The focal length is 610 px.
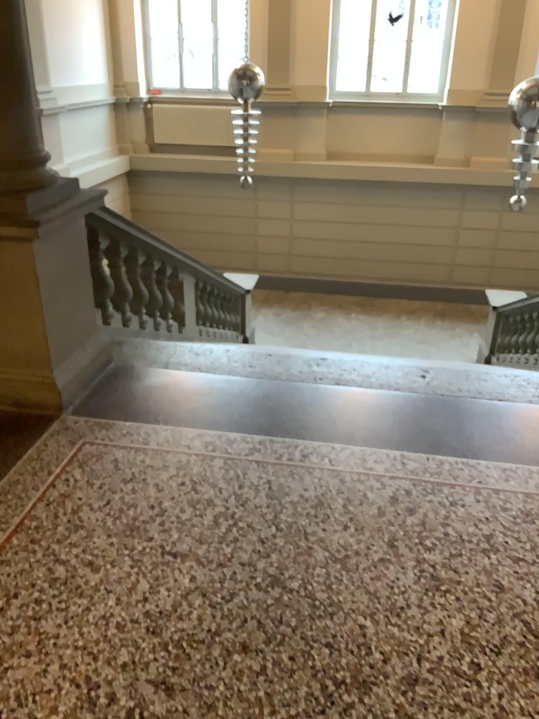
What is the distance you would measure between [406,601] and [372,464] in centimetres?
70

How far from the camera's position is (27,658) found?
166cm

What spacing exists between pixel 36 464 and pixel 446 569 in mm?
1597

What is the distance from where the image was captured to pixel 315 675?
1.63 metres

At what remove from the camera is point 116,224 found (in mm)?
3688

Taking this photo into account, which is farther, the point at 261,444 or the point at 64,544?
the point at 261,444

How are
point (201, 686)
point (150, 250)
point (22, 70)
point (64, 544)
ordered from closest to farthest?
point (201, 686) < point (64, 544) < point (22, 70) < point (150, 250)

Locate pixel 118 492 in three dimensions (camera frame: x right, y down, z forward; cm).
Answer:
(-56, 50, 229)

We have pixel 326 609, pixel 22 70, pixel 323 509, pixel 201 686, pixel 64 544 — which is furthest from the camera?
pixel 22 70

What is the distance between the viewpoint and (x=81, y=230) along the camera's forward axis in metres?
2.87

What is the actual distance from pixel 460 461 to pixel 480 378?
75 cm

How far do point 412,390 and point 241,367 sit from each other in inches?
35.0

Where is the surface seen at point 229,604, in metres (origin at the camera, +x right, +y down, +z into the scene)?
(-0.12, 0.73, 1.83)

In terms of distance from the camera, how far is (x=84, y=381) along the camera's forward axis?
297 centimetres

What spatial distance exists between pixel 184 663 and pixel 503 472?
1446 millimetres

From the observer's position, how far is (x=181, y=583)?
1.90 meters

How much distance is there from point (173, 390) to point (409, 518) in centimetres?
134

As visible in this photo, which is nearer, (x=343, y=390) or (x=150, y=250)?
(x=343, y=390)

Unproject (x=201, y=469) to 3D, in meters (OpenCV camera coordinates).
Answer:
(-0.27, 0.44, 2.44)

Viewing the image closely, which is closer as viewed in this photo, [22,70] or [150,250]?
[22,70]

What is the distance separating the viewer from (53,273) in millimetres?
2591

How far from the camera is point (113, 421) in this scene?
9.02ft

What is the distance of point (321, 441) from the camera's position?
2637 millimetres
